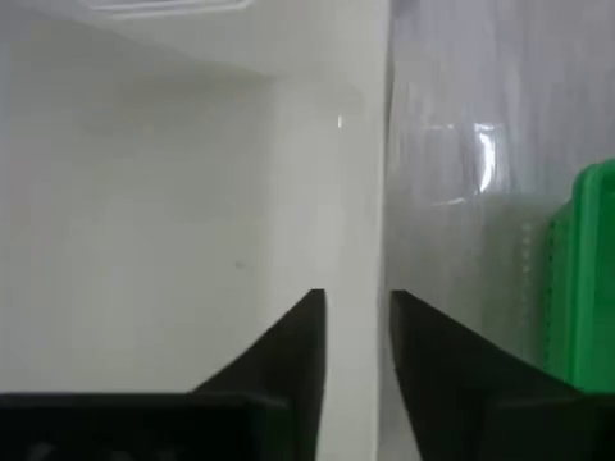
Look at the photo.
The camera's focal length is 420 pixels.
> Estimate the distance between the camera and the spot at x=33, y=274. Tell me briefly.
About 27.7 cm.
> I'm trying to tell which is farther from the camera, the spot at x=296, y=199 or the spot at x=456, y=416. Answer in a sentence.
The spot at x=296, y=199 is further away.
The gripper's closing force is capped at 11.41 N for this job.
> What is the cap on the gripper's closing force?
The closing force is capped at 11.41 N.
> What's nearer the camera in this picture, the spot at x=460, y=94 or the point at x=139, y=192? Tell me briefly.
the spot at x=460, y=94
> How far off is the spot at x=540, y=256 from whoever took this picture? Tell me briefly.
About 20.0 cm.
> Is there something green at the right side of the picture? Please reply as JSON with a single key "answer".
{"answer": "yes"}
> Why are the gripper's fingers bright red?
They're not red; they're black.
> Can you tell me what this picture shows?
A dark gripper's two fingers hover over a plain off-white surface, with a shiny grey area and part of a green plastic container to the right.
